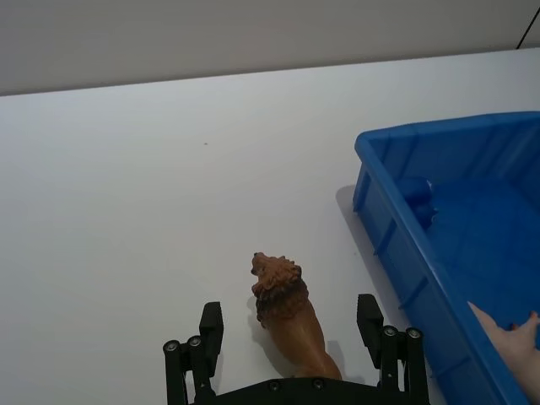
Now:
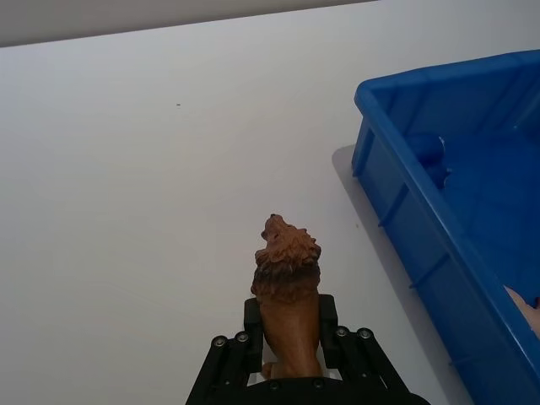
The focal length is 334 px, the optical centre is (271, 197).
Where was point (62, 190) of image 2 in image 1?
[104, 211]
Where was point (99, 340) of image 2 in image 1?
[131, 339]
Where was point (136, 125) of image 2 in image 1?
[168, 159]
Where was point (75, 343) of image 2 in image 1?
[111, 340]
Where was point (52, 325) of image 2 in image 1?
[93, 323]
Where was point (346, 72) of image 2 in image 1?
[351, 121]
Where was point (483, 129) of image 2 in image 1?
[470, 176]
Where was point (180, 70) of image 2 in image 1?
[208, 113]
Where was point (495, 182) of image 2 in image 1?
[479, 222]
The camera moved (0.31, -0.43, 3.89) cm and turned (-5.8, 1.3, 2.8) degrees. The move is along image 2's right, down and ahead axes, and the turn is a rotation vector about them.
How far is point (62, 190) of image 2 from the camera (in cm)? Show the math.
In image 1: (104, 211)
Lens distortion: small
Without the rotation = (104, 211) rotated by (5.8, -1.3, -2.8) degrees = (95, 186)
Disparity in x = 95 - 62 = 33 px
Pixels from centre = 95 - 271 = -176 px
Depth = (focal length * move right - pixels from centre * move ahead) / disparity = (334 * 0.31 - (-176) * 3.89) / 33 = (103.54 - (-684.64)) / 33 = 788.18 / 33 = 23.9 cm
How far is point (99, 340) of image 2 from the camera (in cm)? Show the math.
In image 1: (131, 339)
Lens distortion: small
Without the rotation = (131, 339) rotated by (5.8, -1.3, -2.8) degrees = (134, 308)
Disparity in x = 134 - 99 = 35 px
Pixels from centre = 134 - 271 = -137 px
Depth = (focal length * move right - pixels from centre * move ahead) / disparity = (334 * 0.31 - (-137) * 3.89) / 35 = (103.54 - (-532.93)) / 35 = 636.47 / 35 = 18.2 cm
